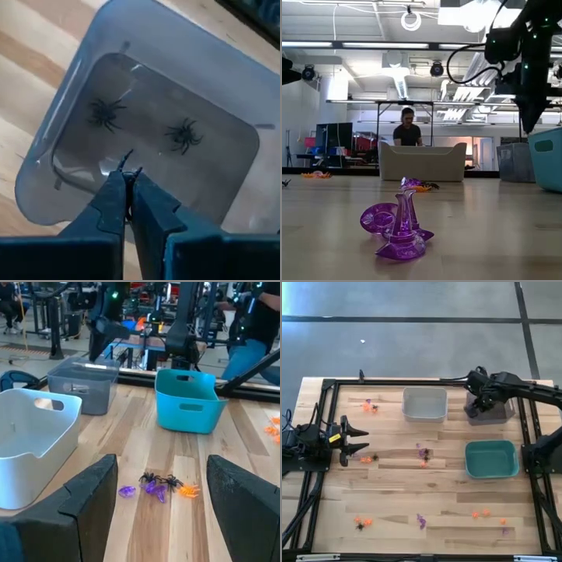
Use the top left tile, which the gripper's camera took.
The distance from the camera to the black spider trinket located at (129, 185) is 94 millimeters.
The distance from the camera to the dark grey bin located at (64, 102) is 205 millimeters.
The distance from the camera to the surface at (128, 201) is 90 millimeters.
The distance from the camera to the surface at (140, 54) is 221 millimeters.
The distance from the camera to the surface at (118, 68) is 216 millimeters.
